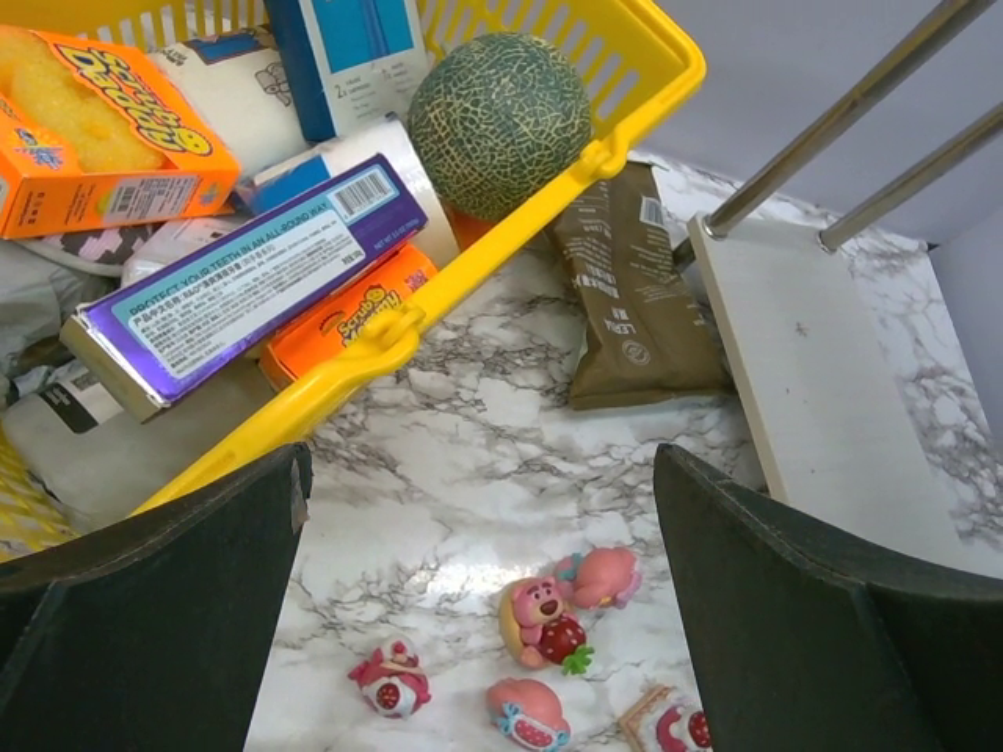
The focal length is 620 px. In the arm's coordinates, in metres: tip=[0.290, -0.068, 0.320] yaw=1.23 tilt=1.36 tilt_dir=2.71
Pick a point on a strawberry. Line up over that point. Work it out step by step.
Strawberry: pixel (561, 641)
Going straight down, the gripper lands at: (318, 605)
Error right in the image ~ 0.152 m
Error up in the image ~ -0.021 m
Image right, in the arm's axes = (cos(yaw), sin(yaw)) = (cos(1.23), sin(1.23)) = (0.334, 0.942)
Image up, in the arm's axes = (-sin(yaw), cos(yaw)) = (-0.942, 0.334)
Move = error right * image right + error up * image up = 0.152 * (0.334, 0.942) + (-0.021) * (-0.942, 0.334) = (0.071, 0.136) m
Goal = tip + move = (0.290, -0.068) + (0.071, 0.136) = (0.361, 0.068) m
Distance to move = sqrt(0.071**2 + 0.136**2) = 0.153 m
Lined up to begin with (within 0.02 m)? 0.153 >= 0.02, so no
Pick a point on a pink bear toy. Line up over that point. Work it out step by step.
Pink bear toy: pixel (601, 578)
Going straight down, the gripper lands at: (318, 605)
Error right in the image ~ 0.182 m
Error up in the image ~ 0.020 m
Image right, in the arm's axes = (cos(yaw), sin(yaw)) = (cos(1.23), sin(1.23)) = (0.334, 0.942)
Image up, in the arm's axes = (-sin(yaw), cos(yaw)) = (-0.942, 0.334)
Move = error right * image right + error up * image up = 0.182 * (0.334, 0.942) + 0.020 * (-0.942, 0.334) = (0.042, 0.178) m
Goal = tip + move = (0.290, -0.068) + (0.042, 0.178) = (0.332, 0.110) m
Distance to move = sqrt(0.042**2 + 0.178**2) = 0.183 m
Lined up to begin with (within 0.02 m)? 0.183 >= 0.02, so no
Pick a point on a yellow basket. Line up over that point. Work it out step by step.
Yellow basket: pixel (635, 58)
Going straight down, the gripper lands at: (318, 605)
Error right in the image ~ 0.129 m
Error up in the image ~ 0.317 m
Image right, in the arm's axes = (cos(yaw), sin(yaw)) = (cos(1.23), sin(1.23)) = (0.334, 0.942)
Image up, in the arm's axes = (-sin(yaw), cos(yaw)) = (-0.942, 0.334)
Move = error right * image right + error up * image up = 0.129 * (0.334, 0.942) + 0.317 * (-0.942, 0.334) = (-0.256, 0.227) m
Goal = tip + move = (0.290, -0.068) + (-0.256, 0.227) = (0.034, 0.159) m
Distance to move = sqrt((-0.256)**2 + 0.227**2) = 0.342 m
Lined up to begin with (within 0.02 m)? 0.342 >= 0.02, so no
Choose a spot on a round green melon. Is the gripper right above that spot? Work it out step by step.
Round green melon: pixel (499, 118)
Going straight down, the gripper lands at: (318, 605)
Error right in the image ~ 0.044 m
Error up in the image ~ 0.249 m
Image right, in the arm's axes = (cos(yaw), sin(yaw)) = (cos(1.23), sin(1.23)) = (0.334, 0.942)
Image up, in the arm's axes = (-sin(yaw), cos(yaw)) = (-0.942, 0.334)
Move = error right * image right + error up * image up = 0.044 * (0.334, 0.942) + 0.249 * (-0.942, 0.334) = (-0.220, 0.125) m
Goal = tip + move = (0.290, -0.068) + (-0.220, 0.125) = (0.070, 0.057) m
Distance to move = sqrt((-0.220)**2 + 0.125**2) = 0.253 m
Lined up (within 0.02 m)? 0.253 >= 0.02, so no
